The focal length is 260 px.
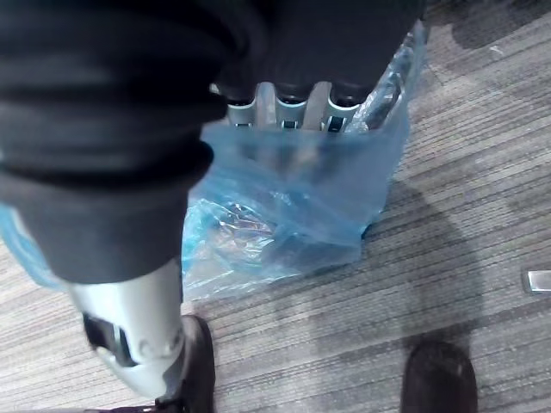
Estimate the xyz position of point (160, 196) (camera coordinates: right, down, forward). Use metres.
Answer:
(-0.031, -0.005, 0.075)

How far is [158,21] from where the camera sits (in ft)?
0.199

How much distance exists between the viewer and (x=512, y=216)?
12.93 inches

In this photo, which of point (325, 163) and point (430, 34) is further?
point (430, 34)

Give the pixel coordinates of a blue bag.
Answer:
(284,202)

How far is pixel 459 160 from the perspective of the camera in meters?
0.369

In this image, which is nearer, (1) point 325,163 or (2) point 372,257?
(1) point 325,163

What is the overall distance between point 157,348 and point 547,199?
46.3cm

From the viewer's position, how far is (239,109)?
177 mm

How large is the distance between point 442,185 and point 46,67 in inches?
16.70

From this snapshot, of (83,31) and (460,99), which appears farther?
(460,99)

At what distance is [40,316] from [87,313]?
53.5cm

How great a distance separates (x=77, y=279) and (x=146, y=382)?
0.103 m

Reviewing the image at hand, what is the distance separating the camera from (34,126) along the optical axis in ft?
0.252

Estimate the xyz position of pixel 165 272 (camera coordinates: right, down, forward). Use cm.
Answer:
(-5.5, 3.1, 14.0)

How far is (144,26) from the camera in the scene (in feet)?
0.208

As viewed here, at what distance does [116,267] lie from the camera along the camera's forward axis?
0.118 metres

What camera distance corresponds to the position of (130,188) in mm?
74
